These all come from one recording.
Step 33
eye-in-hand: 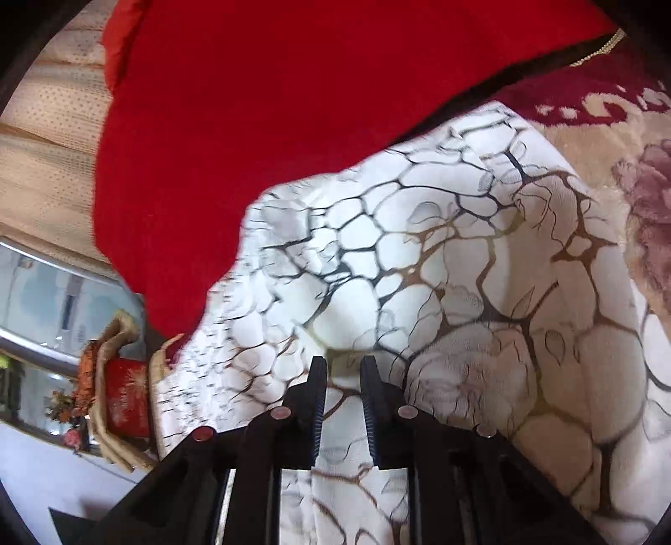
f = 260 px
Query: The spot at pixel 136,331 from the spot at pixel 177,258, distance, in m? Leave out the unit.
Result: 0.669
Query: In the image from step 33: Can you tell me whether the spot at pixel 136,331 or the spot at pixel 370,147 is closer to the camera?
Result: spot at pixel 370,147
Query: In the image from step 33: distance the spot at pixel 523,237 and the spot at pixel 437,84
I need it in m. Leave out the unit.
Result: 0.170
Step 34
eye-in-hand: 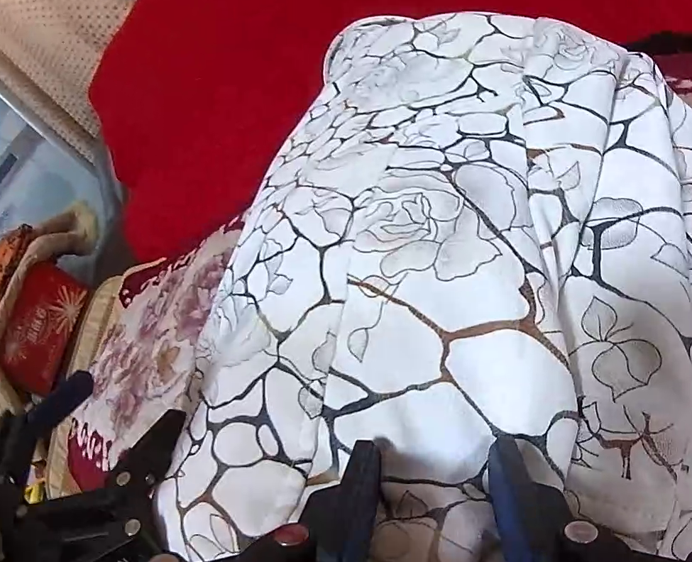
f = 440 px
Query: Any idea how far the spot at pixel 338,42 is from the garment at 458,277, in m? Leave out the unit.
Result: 0.290
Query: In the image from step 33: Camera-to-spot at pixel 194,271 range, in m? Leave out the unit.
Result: 0.461
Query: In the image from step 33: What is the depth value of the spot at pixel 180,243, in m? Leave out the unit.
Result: 0.435
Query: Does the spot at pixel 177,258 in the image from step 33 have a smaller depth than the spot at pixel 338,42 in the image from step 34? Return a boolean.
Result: False
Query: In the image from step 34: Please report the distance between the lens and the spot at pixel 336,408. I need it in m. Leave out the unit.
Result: 0.134
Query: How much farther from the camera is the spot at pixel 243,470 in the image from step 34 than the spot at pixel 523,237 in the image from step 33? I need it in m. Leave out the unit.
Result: 0.037
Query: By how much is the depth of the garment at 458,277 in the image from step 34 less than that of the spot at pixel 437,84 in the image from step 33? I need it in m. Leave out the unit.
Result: 0.021
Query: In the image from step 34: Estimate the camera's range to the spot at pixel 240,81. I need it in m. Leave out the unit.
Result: 0.607
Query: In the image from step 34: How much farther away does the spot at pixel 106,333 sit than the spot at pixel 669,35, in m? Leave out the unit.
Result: 0.681
